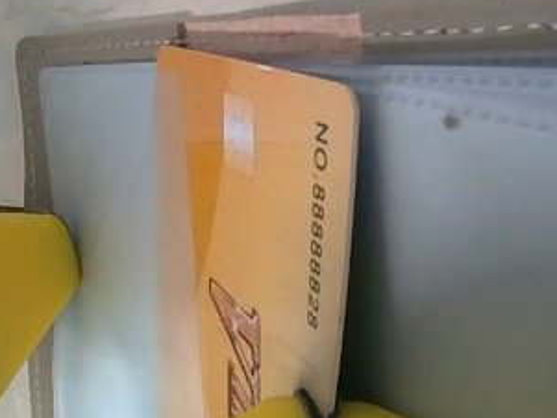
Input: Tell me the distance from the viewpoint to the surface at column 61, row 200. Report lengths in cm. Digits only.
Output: 16.1
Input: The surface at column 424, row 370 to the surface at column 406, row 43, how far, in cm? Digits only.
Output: 4.0
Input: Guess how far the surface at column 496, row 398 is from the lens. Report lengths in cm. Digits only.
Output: 8.0
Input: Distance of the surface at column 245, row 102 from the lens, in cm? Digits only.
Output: 9.8
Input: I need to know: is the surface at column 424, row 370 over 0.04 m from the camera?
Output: Yes.
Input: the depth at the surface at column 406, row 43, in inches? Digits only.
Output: 3.5
